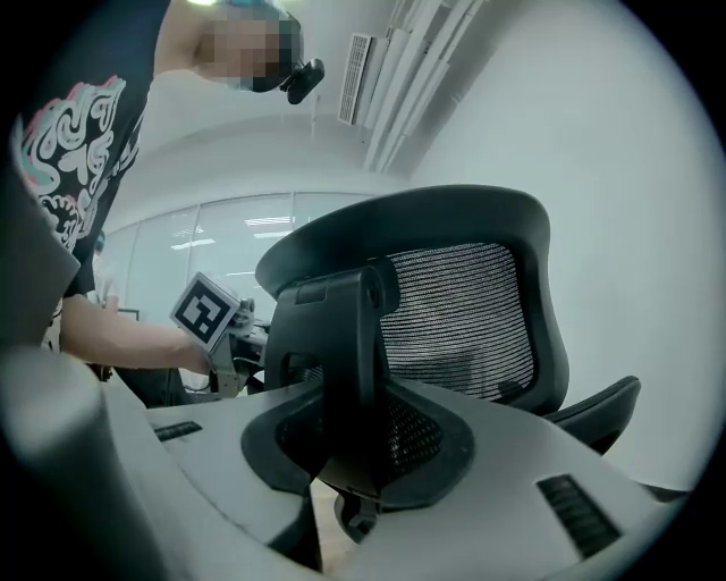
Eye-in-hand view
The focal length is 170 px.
the surface at [337, 157] z distance from camera: 1.78m
the surface at [328, 187] depth estimate: 1.70m
the surface at [386, 188] distance from lens: 1.86m
